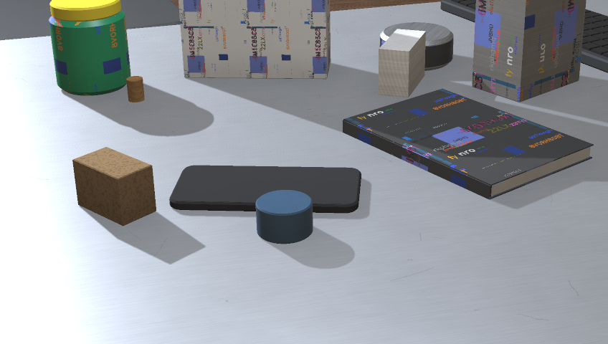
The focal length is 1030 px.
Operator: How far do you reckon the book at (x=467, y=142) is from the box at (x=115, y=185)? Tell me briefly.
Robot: About 328mm, straight-line.
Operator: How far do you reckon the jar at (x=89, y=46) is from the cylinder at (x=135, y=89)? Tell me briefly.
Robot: About 67mm, straight-line.
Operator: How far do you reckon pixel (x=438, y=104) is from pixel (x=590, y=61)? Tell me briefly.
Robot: About 240mm, straight-line.
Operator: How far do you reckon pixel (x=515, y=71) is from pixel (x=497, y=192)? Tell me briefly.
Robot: About 233mm, straight-line.
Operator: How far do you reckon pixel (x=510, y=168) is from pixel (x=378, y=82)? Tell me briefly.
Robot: About 247mm, straight-line.
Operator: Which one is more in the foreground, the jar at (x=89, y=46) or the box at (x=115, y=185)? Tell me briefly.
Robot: It looks like the box is nearer.
